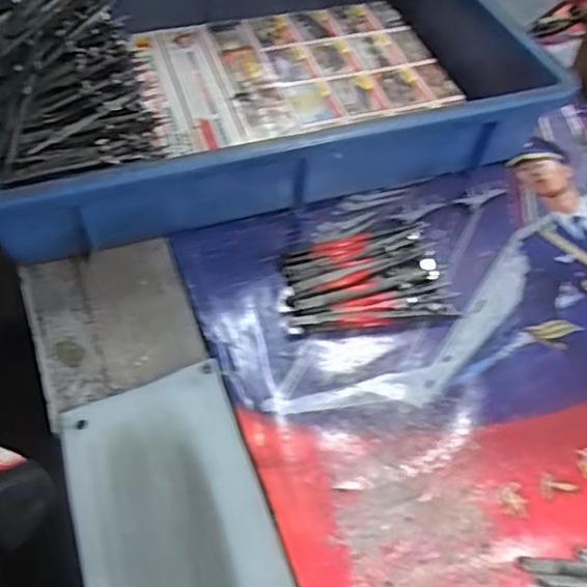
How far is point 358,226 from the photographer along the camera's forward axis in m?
0.456

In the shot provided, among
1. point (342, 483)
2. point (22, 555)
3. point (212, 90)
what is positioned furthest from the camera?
point (212, 90)

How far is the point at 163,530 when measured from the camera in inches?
12.56

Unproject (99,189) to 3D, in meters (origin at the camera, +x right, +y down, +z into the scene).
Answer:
(-0.117, -0.063, 0.365)

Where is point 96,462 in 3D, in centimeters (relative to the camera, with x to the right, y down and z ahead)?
(-10.7, 9.2, 33.9)

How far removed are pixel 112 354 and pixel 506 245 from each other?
0.952 feet

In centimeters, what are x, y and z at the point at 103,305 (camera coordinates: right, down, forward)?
(-12.6, 0.8, 40.6)

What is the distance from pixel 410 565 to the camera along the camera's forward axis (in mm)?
321

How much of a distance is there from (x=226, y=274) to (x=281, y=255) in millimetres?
43

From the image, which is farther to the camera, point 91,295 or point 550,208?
point 550,208

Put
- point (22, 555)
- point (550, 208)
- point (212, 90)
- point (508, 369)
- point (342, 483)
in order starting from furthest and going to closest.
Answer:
point (212, 90) > point (550, 208) > point (508, 369) > point (342, 483) > point (22, 555)

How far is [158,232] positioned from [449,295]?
0.208m

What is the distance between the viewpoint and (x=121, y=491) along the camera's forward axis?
33.0cm

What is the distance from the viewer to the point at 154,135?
0.464 m

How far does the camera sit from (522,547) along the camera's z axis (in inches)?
12.91

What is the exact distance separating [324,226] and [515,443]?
197 mm

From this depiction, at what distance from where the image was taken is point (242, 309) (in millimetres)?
405

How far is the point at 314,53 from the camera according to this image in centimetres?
57.6

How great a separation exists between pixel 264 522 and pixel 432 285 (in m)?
0.189

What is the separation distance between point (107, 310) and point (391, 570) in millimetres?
232

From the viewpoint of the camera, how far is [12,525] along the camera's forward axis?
0.271m

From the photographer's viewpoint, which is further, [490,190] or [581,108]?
[581,108]
